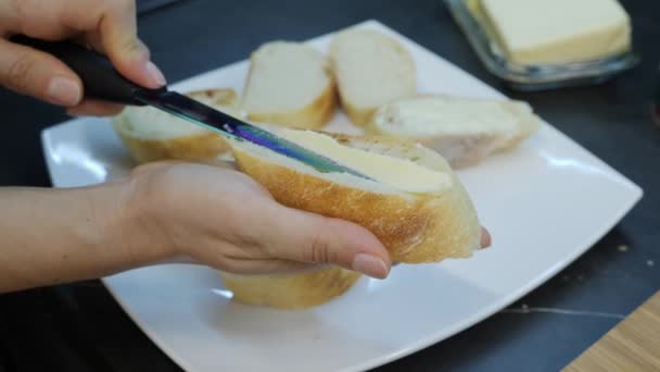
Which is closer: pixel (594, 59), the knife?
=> The knife
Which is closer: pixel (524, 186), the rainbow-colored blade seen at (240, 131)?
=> The rainbow-colored blade seen at (240, 131)
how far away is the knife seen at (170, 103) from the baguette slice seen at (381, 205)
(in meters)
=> 0.108 metres
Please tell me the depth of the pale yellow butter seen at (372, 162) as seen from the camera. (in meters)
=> 0.438 metres
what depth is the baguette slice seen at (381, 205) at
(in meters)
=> 0.426 metres
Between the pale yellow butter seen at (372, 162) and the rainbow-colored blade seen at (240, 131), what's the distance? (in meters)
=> 0.058 metres
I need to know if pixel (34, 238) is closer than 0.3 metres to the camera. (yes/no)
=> No
